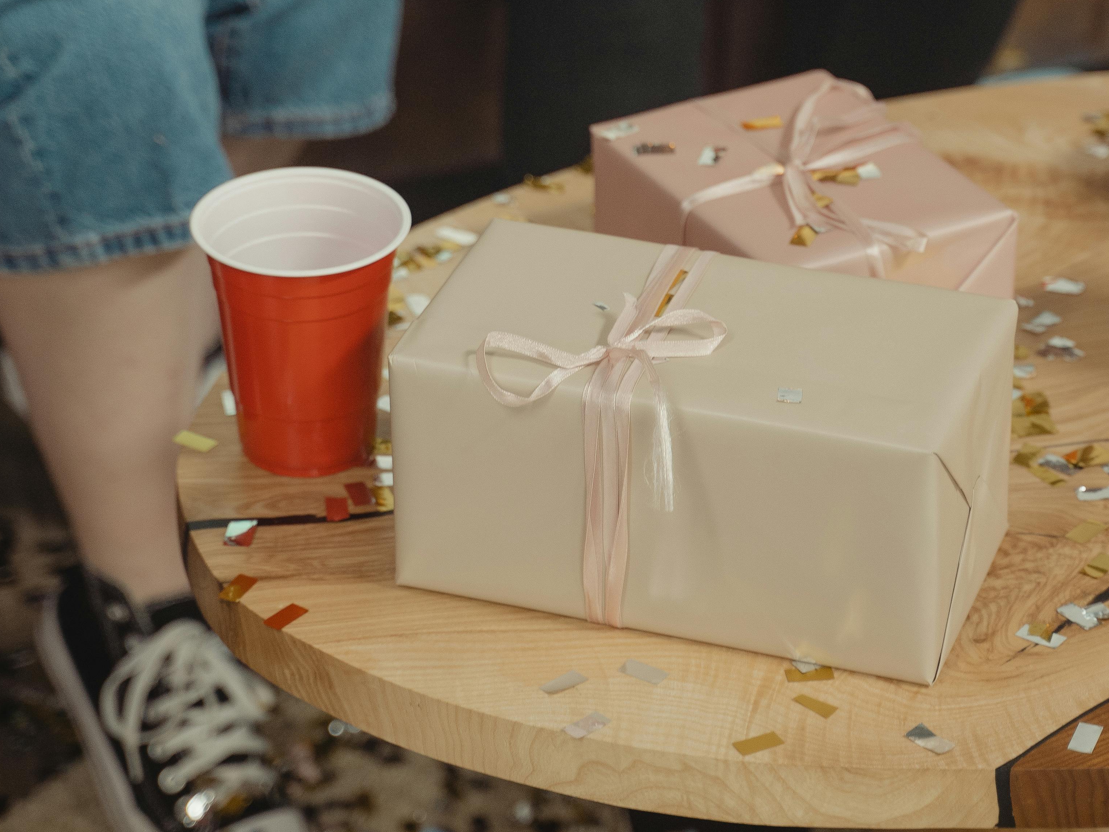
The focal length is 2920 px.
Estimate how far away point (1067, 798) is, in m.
1.081
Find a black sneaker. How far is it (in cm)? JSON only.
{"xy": [175, 743], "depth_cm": 155.3}
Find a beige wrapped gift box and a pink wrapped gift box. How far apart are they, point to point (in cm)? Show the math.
Beige wrapped gift box: pixel (756, 445), depth ≈ 108.6 cm
Pink wrapped gift box: pixel (802, 186), depth ≈ 125.5 cm
Gap in the image plane ≈ 10.7 cm
Depth gap = 125.5 − 108.6 = 16.9 cm
Straight-line distance = √(gap in the image plane² + depth gap²) = √(10.7² + 16.9²) = 20.0 cm
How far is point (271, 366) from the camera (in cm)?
119.4
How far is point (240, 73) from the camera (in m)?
1.681
